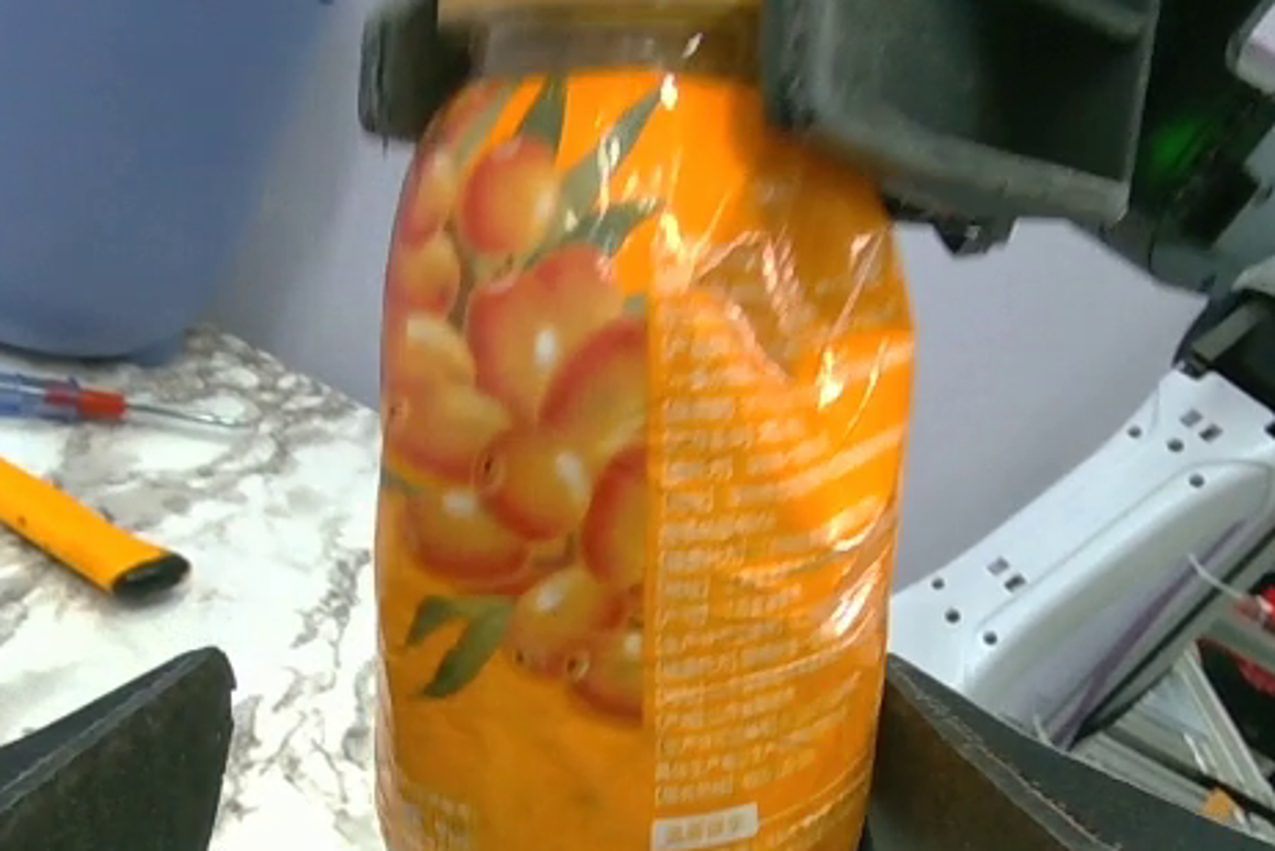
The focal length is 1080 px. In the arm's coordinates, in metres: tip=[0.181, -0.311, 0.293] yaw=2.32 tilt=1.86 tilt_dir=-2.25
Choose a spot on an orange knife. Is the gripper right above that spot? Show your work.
Orange knife: pixel (50, 516)
Going straight down, the gripper lands at: (538, 678)
Error right in the picture ≈ -0.154 m
Error up in the picture ≈ 0.318 m
Picture right, in the arm's axes = (cos(yaw), sin(yaw)) = (cos(2.32), sin(2.32)) = (-0.681, 0.732)
Picture up, in the arm's axes = (-sin(yaw), cos(yaw)) = (-0.732, -0.681)
Move = error right * picture right + error up * picture up = -0.154 * (-0.681, 0.732) + 0.318 * (-0.732, -0.681) = (-0.128, -0.329) m
Goal = tip + move = (0.181, -0.311) + (-0.128, -0.329) = (0.053, -0.640) m
Length of the move = sqrt((-0.128)^2 + (-0.329)^2) = 0.353 m
Lined up (within 0.02 m)? 0.353 >= 0.02, so no
